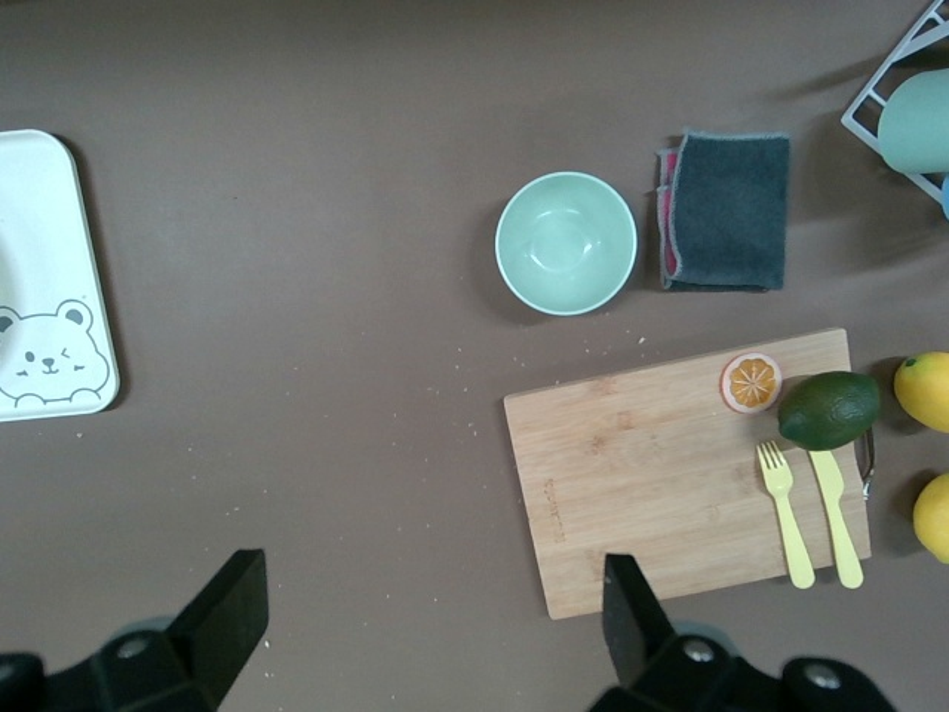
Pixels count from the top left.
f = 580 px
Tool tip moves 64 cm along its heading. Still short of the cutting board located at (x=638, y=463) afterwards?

Nope

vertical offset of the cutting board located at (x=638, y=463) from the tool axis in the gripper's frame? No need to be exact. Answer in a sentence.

For the arm to point straight at the cutting board located at (x=638, y=463), its up/down shift in the tool frame is 0.09 m down.

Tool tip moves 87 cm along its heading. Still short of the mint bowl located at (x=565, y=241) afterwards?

Nope

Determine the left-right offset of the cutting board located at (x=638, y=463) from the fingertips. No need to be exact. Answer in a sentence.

The left/right displacement of the cutting board located at (x=638, y=463) relative to the tool tip is 0.17 m to the right.

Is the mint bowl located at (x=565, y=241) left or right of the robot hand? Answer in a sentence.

The side of the gripper that the mint bowl located at (x=565, y=241) is on is the right.

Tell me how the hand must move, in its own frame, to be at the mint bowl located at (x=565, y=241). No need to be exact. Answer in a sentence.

In the gripper's own frame, the offset from the fingertips to the mint bowl located at (x=565, y=241) is 0.09 m to the right, 0.12 m up and 0.37 m forward.

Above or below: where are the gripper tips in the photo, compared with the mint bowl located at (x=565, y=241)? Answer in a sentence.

In the photo, the gripper tips are below the mint bowl located at (x=565, y=241).

